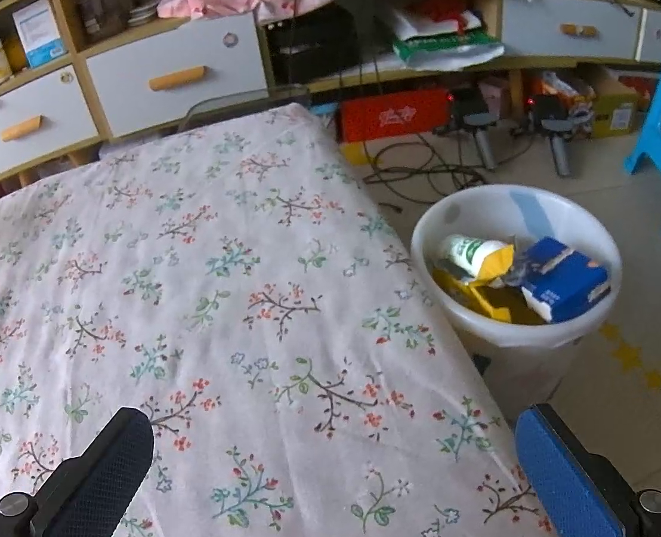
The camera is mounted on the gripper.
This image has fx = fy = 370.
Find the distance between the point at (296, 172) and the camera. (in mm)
454 mm
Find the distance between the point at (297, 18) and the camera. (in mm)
792 mm
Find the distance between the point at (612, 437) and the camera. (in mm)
464 mm
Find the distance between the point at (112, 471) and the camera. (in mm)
78 mm
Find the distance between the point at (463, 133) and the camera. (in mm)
1042 mm
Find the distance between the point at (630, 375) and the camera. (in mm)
526 mm
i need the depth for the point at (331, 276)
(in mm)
338 mm
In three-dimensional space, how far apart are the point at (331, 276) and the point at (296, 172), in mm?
167 mm
